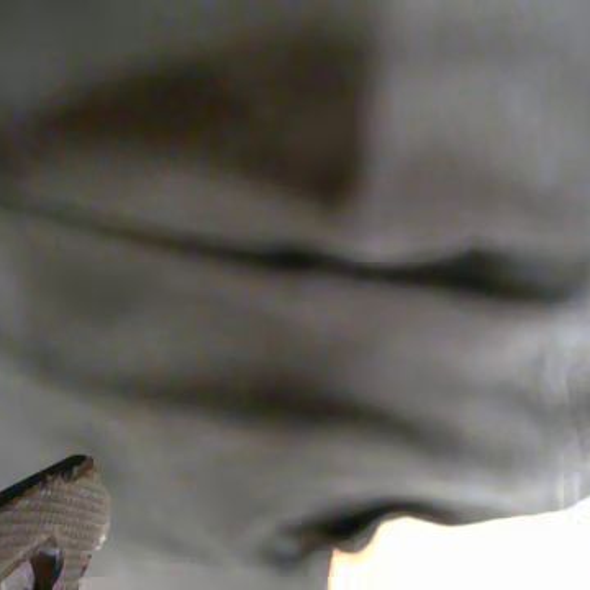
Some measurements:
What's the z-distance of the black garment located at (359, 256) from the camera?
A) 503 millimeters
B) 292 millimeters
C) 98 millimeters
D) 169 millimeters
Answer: D
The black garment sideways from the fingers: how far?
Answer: right: 2 millimeters
